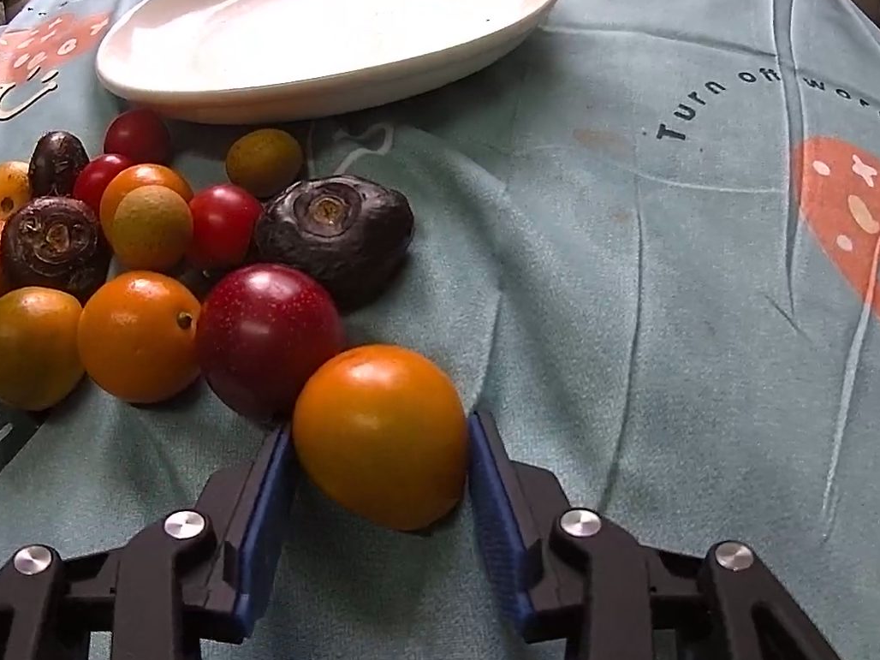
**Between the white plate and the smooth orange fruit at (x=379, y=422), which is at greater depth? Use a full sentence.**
Out of the white plate and the smooth orange fruit at (x=379, y=422), the one further from the camera is the white plate.

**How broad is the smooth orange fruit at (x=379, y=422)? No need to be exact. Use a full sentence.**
The true width of the smooth orange fruit at (x=379, y=422) is 4 centimetres.

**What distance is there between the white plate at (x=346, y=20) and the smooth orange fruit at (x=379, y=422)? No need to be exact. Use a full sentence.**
The vector from the white plate at (x=346, y=20) to the smooth orange fruit at (x=379, y=422) has a length of 25 centimetres.

